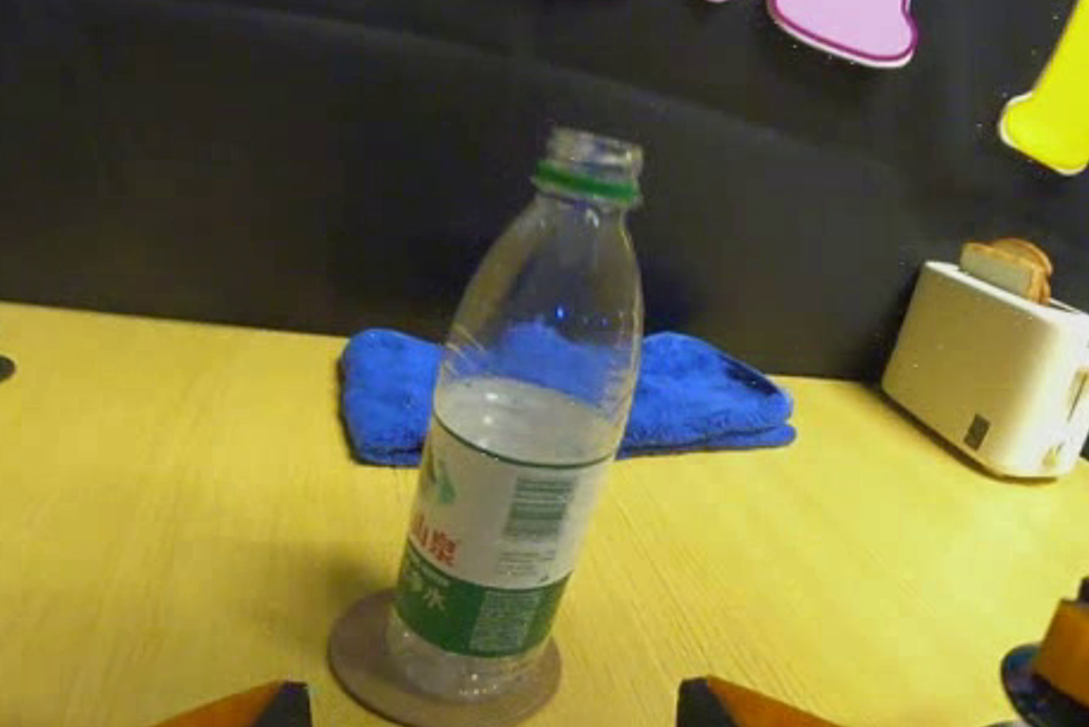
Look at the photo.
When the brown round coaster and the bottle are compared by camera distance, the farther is the brown round coaster.
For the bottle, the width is two inches.
